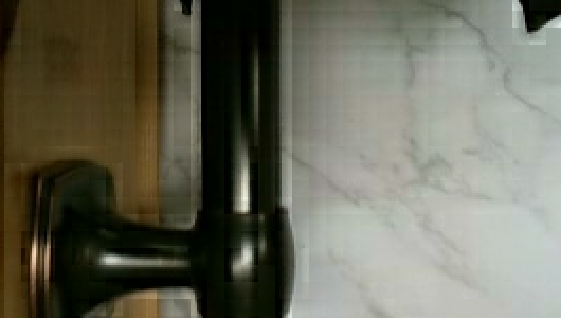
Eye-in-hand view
| distance camera to the surface at column 523, row 104 (cm) | 25.0 |
| farther object (the surface at column 17, row 310 | the surface at column 329, row 117) | surface at column 329, row 117 |
| farther target (the surface at column 261, row 24, the surface at column 517, row 185) | surface at column 517, row 185 |
| estimated depth of the surface at column 471, row 90 (cm) | 25.1 |
